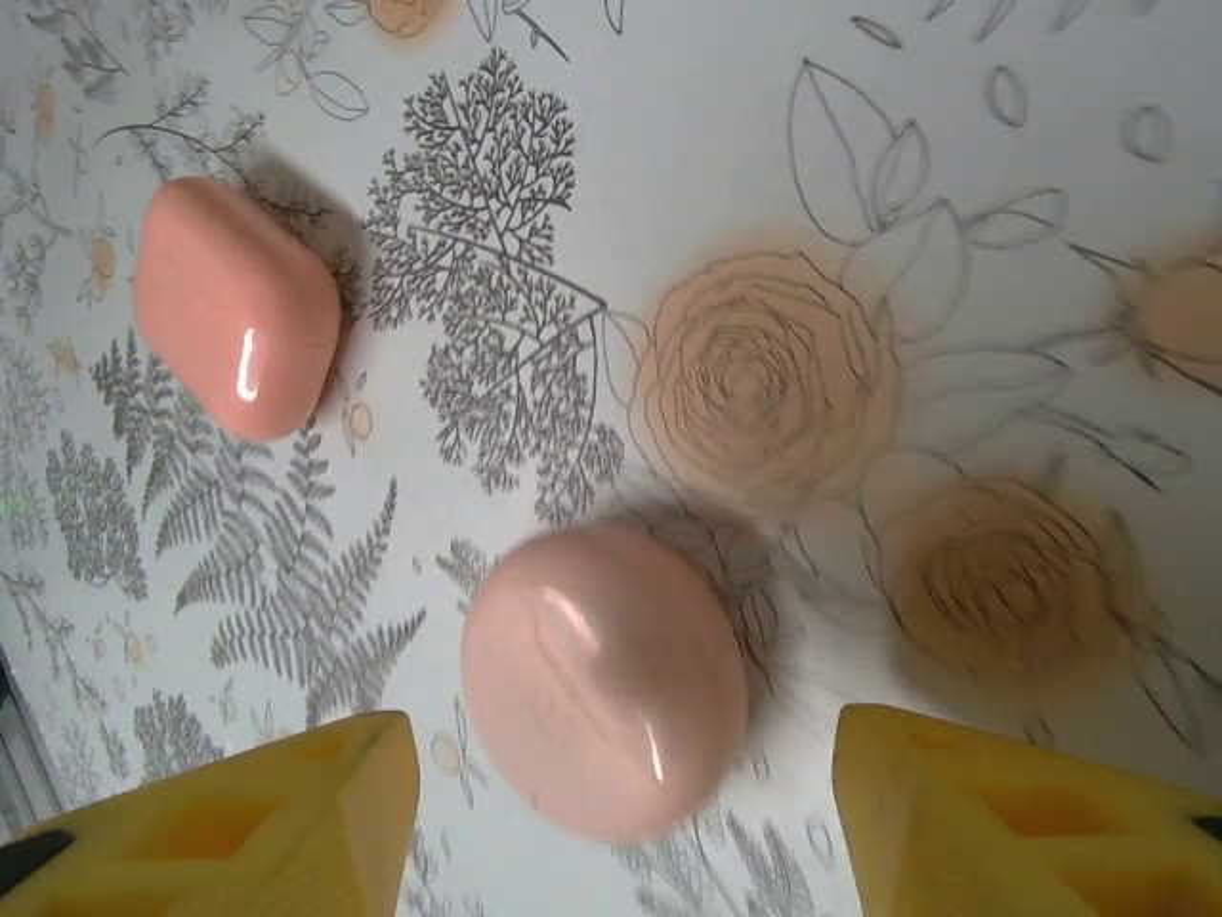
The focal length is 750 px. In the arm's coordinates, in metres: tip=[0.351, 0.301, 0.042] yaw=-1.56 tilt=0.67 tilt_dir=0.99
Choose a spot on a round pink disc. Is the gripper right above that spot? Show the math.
Round pink disc: pixel (602, 679)
Spot straight below the gripper: (669, 710)
Error right in the image ~ -0.010 m
Error up in the image ~ 0.003 m
Image right, in the arm's axes = (cos(yaw), sin(yaw)) = (cos(-1.56), sin(-1.56)) = (0.011, -1.000)
Image up, in the arm's axes = (-sin(yaw), cos(yaw)) = (1.000, 0.011)
Move = error right * image right + error up * image up = -0.010 * (0.011, -1.000) + 0.003 * (1.000, 0.011) = (0.003, 0.010) m
Target = tip + move = (0.351, 0.301) + (0.003, 0.010) = (0.354, 0.311) m
Length of the move = sqrt(0.003**2 + 0.010**2) = 0.010 m
Lined up (within 0.02 m)? 0.010 < 0.02, so yes
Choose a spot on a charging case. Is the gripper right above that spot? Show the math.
Charging case: pixel (239, 306)
Spot straight below the gripper: (669, 710)
Error right in the image ~ -0.094 m
Error up in the image ~ 0.062 m
Image right, in the arm's axes = (cos(yaw), sin(yaw)) = (cos(-1.56), sin(-1.56)) = (0.011, -1.000)
Image up, in the arm's axes = (-sin(yaw), cos(yaw)) = (1.000, 0.011)
Move = error right * image right + error up * image up = -0.094 * (0.011, -1.000) + 0.062 * (1.000, 0.011) = (0.061, 0.095) m
Target = tip + move = (0.351, 0.301) + (0.061, 0.095) = (0.412, 0.396) m
Length of the move = sqrt(0.061**2 + 0.095**2) = 0.113 m
Lined up (within 0.02 m)? 0.113 >= 0.02, so no
